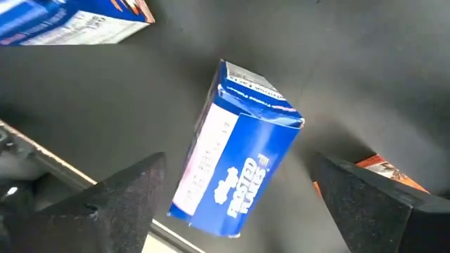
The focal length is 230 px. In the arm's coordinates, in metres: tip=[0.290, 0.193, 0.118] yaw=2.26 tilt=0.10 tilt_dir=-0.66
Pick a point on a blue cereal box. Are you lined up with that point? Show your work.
Blue cereal box: at (239, 161)
Going straight down, the gripper lands at: (245, 163)
Offset right in the picture: about -0.003 m
Offset up in the picture: about 0.005 m
Picture right, in the arm's axes = (cos(yaw), sin(yaw)) = (cos(2.26), sin(2.26)) = (-0.636, 0.772)
Picture up, in the arm's axes = (-sin(yaw), cos(yaw)) = (-0.772, -0.636)
Move = offset right * picture right + offset up * picture up = -0.003 * (-0.636, 0.772) + 0.005 * (-0.772, -0.636) = (-0.002, -0.005) m
Target = tip + move = (0.290, 0.193) + (-0.002, -0.005) = (0.288, 0.188) m
Length of the move = sqrt((-0.002)^2 + (-0.005)^2) = 0.005 m
Lined up (within 0.02 m)? 0.005 < 0.02, so yes
